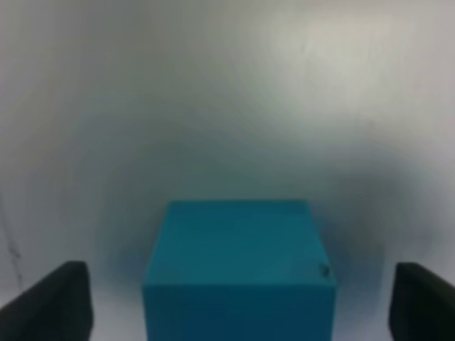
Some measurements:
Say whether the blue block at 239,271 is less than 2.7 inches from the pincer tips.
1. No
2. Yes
2. Yes

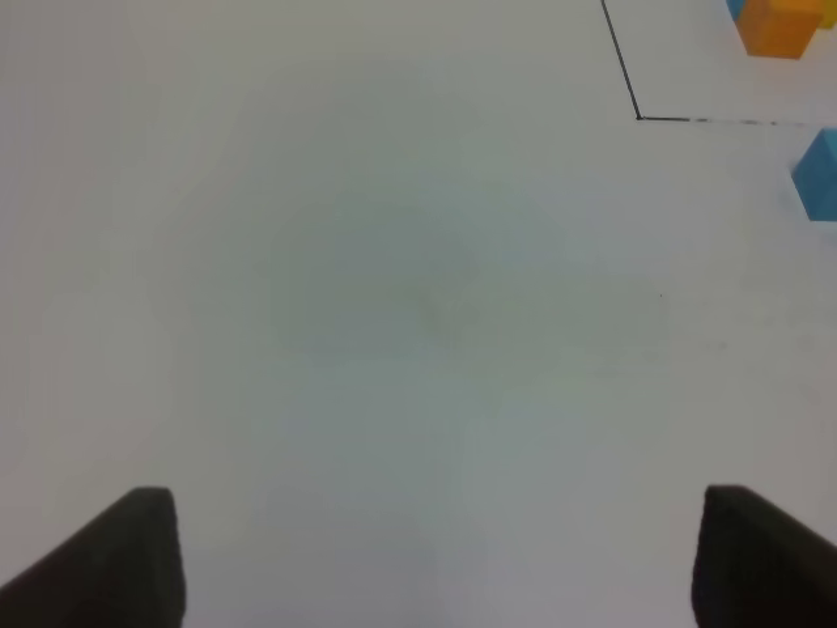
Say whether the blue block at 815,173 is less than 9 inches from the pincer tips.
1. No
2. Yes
1. No

